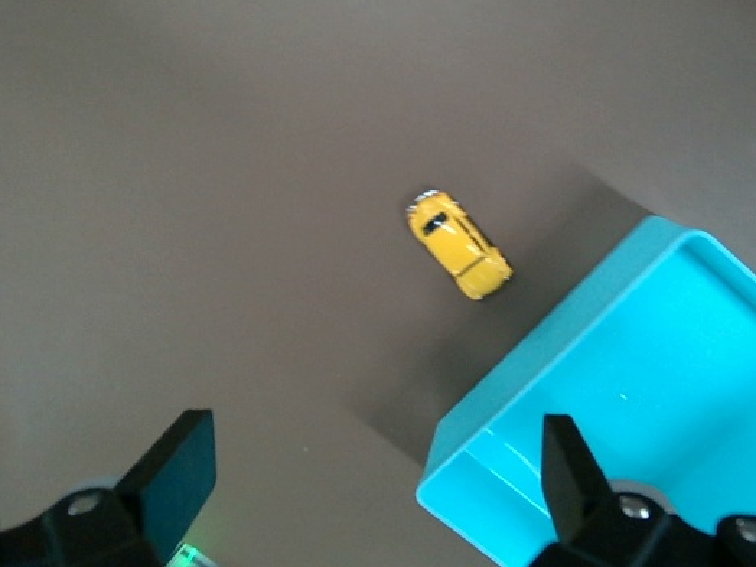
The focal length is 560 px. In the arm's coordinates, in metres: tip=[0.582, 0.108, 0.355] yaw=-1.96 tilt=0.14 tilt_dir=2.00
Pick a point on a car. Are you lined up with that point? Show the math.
Car: at (443, 228)
Spot straight below the gripper: (440, 209)
Offset right in the image ≈ 0.003 m
Offset up in the image ≈ -0.016 m
Image right, in the arm's axes = (cos(yaw), sin(yaw)) = (cos(-1.96), sin(-1.96)) = (-0.379, -0.925)
Image up, in the arm's axes = (-sin(yaw), cos(yaw)) = (0.925, -0.379)
Move = offset right × image right + offset up × image up = 0.003 × (-0.379, -0.925) + (-0.016) × (0.925, -0.379) = (-0.016, 0.003) m
New position = tip + move = (0.582, 0.108) + (-0.016, 0.003) = (0.566, 0.111) m
Distance to move = √((-0.016)² + 0.003²) = 0.016 m
Lined up (within 0.02 m)? 0.016 < 0.02, so yes
